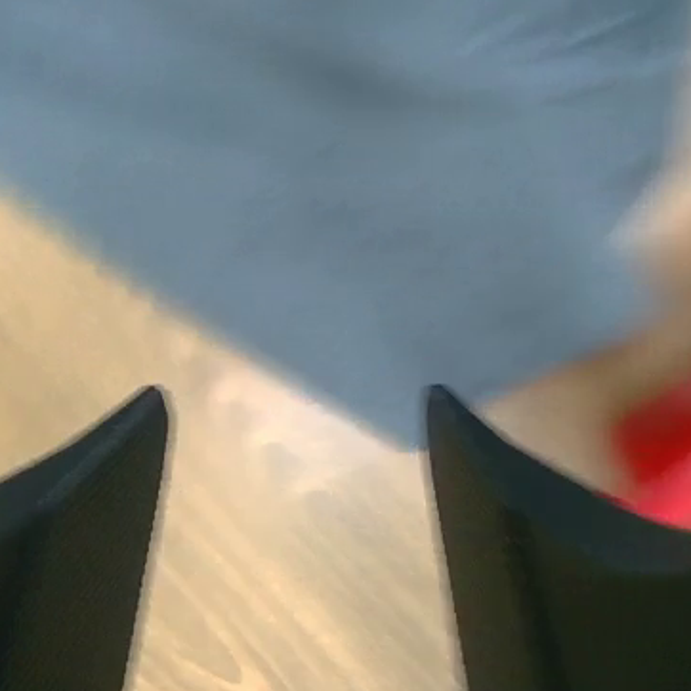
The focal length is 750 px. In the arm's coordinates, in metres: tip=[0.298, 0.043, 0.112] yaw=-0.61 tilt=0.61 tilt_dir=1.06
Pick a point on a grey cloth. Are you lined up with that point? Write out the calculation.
Grey cloth: at (344, 90)
Going straight down, the gripper lands at: (325, 283)
Error right in the image ≈ 0.007 m
Error up in the image ≈ 0.062 m
Image right, in the arm's axes = (cos(yaw), sin(yaw)) = (cos(-0.61), sin(-0.61)) = (0.820, -0.573)
Image up, in the arm's axes = (-sin(yaw), cos(yaw)) = (0.573, 0.820)
Move = error right × image right + error up × image up = 0.007 × (0.820, -0.573) + 0.062 × (0.573, 0.820) = (0.041, 0.047) m
Goal = tip + move = (0.298, 0.043) + (0.041, 0.047) = (0.339, 0.090) m
Length of the move = √(0.041² + 0.047²) = 0.062 m
Lined up (within 0.02 m)? 0.062 ≥ 0.02, so no
